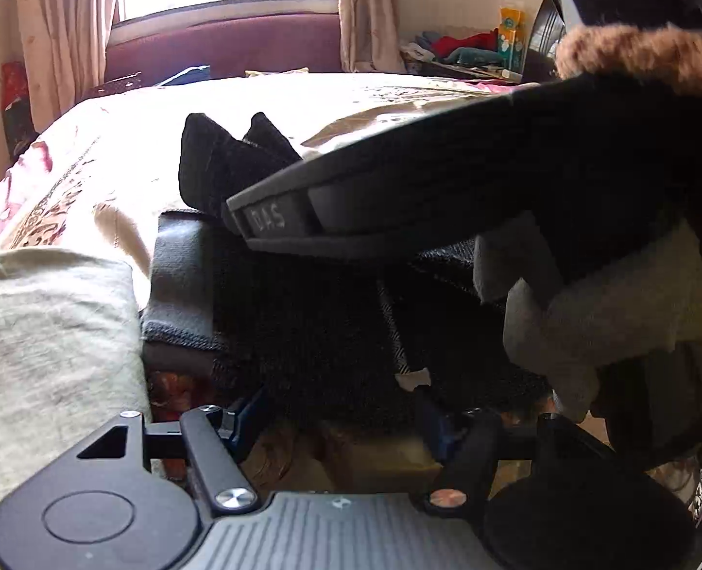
Operator: Of the maroon headboard seen at (221,47) and pixel (61,395), which is a longer way from the camera? Answer in a sentence.
Robot: The maroon headboard seen at (221,47) is deeper.
Operator: Estimate how far pixel (379,13) lies from pixel (126,108) in the physical scene. A rough figure will do. Tell me briefly.
Robot: Roughly 1665 mm in a straight line.
Operator: hey which is further back, pixel (588,443) or pixel (423,58)
Tell me briefly.
Robot: Pixel (423,58).
Operator: Pixel (102,125) from the maroon headboard seen at (221,47), distance? A rough figure will do. Answer in a sentence.
Robot: They're about 1412 mm apart.
